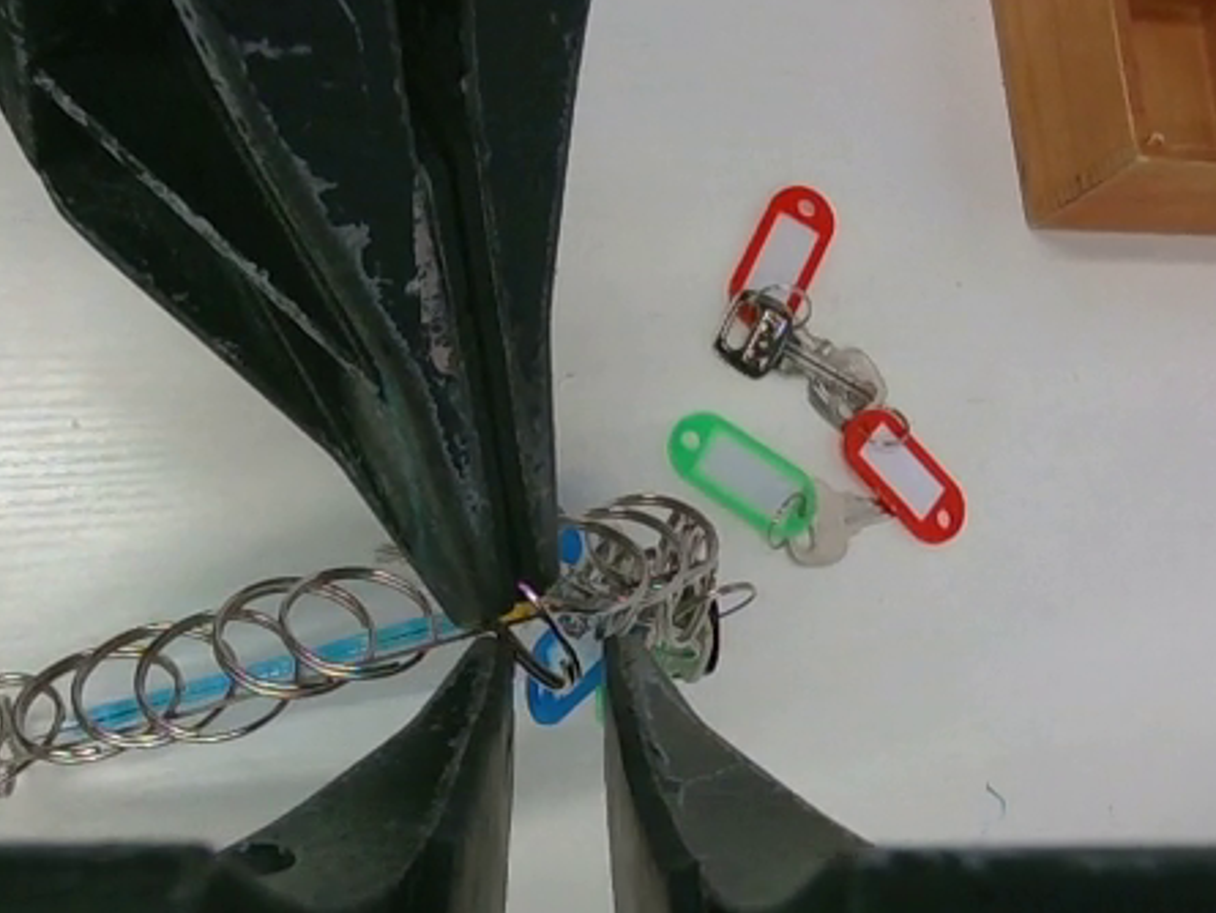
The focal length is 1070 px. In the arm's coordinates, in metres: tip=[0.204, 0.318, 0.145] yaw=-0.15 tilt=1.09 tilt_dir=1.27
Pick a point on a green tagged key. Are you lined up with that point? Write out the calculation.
Green tagged key: pixel (728, 463)
Going straight down, the gripper lands at: (418, 688)
Error right in the image ≈ 0.088 m
Error up in the image ≈ 0.066 m
Image right, in the arm's axes = (cos(yaw), sin(yaw)) = (cos(-0.15), sin(-0.15)) = (0.989, -0.149)
Image up, in the arm's axes = (-sin(yaw), cos(yaw)) = (0.149, 0.989)
Move = error right × image right + error up × image up = 0.088 × (0.989, -0.149) + 0.066 × (0.149, 0.989) = (0.097, 0.052) m
New position = tip + move = (0.204, 0.318) + (0.097, 0.052) = (0.301, 0.370) m
Length of the move = √(0.097² + 0.052²) = 0.110 m
Lined up (within 0.02 m)? 0.110 ≥ 0.02, so no
